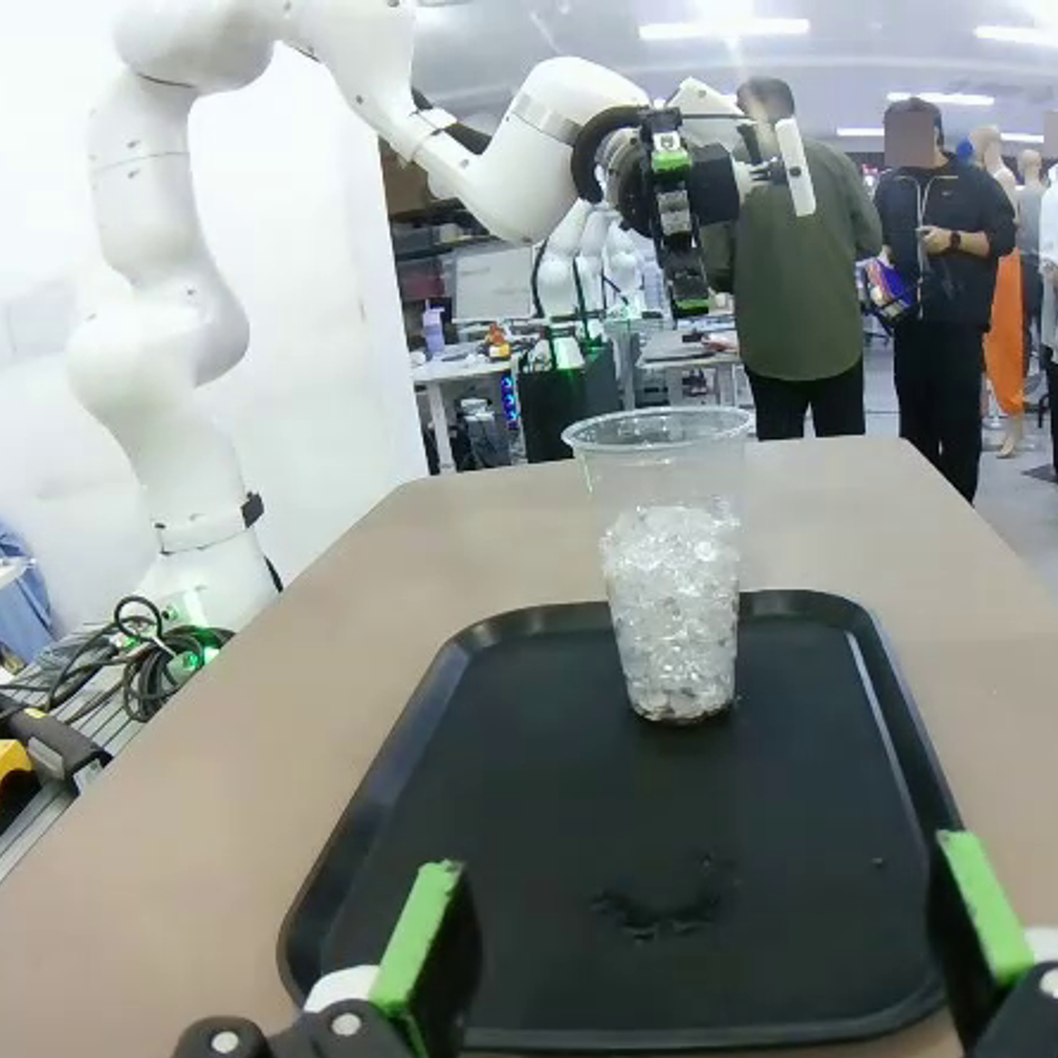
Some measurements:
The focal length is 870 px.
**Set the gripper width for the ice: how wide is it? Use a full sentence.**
Side to side, the width of the ice is about 5.7 cm.

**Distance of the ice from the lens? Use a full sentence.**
The camera depth at the ice is 37.8 cm.

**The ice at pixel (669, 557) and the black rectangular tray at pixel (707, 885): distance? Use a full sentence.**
The vector from the ice at pixel (669, 557) to the black rectangular tray at pixel (707, 885) has a length of 14.3 cm.

